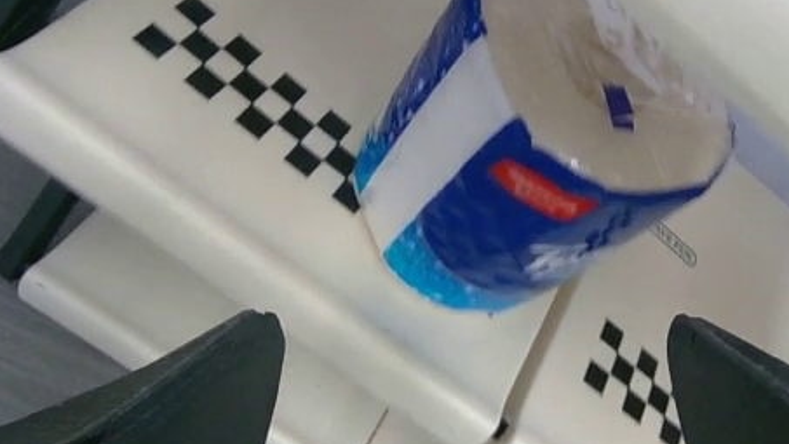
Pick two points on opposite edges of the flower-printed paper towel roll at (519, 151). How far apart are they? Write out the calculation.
Actual size ≈ 9.6 cm
Opposite edges: (416, 58), (619, 241)
Apparent size = √((619 - 416)² + (241 - 58)²) = 273 px
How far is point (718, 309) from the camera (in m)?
0.370
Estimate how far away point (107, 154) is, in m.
0.243
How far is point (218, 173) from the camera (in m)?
0.262
